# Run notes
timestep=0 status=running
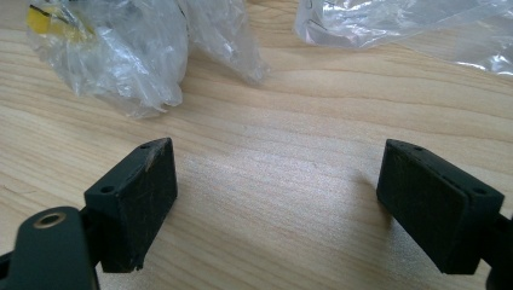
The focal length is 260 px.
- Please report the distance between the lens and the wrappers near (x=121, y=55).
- 9.3 cm.
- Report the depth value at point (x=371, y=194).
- 10.3 cm.
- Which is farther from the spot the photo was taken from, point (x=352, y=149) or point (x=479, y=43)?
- Point (x=479, y=43).
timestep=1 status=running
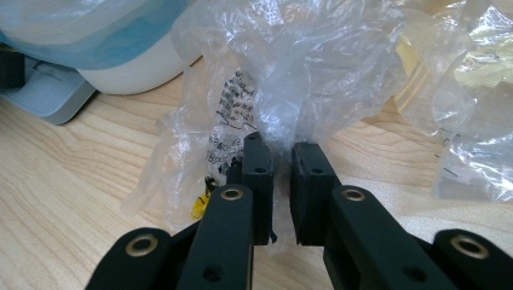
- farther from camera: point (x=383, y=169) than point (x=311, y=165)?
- Yes.
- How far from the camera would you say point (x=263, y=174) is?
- 7.8 cm.
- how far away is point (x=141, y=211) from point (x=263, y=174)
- 9.0 cm.
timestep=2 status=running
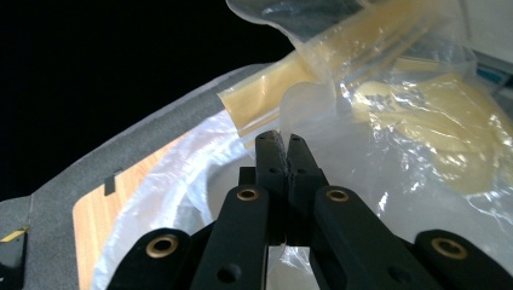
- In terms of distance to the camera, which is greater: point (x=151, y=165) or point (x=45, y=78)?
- Point (x=45, y=78).
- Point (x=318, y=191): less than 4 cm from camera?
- No.
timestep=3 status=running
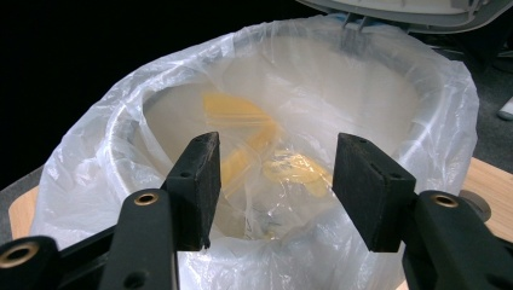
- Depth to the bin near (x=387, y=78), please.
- 20.1 cm.
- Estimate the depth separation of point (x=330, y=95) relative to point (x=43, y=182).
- 10.1 cm.
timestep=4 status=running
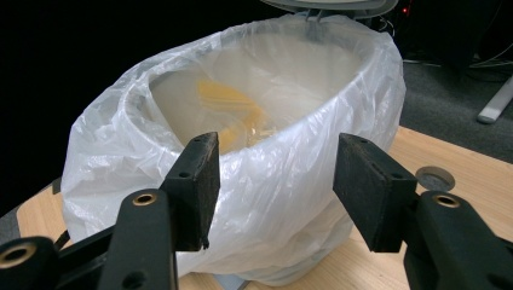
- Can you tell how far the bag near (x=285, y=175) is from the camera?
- 13.7 cm.
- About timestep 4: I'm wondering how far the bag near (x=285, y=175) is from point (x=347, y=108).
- 6.5 cm.
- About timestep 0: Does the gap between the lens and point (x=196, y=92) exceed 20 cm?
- No.
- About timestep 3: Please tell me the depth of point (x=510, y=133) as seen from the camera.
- 112.3 cm.
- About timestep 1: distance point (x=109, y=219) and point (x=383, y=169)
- 14.8 cm.
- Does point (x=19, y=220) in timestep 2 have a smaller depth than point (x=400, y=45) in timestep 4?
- Yes.
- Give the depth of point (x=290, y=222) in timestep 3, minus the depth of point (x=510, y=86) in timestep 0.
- 10.8 cm.
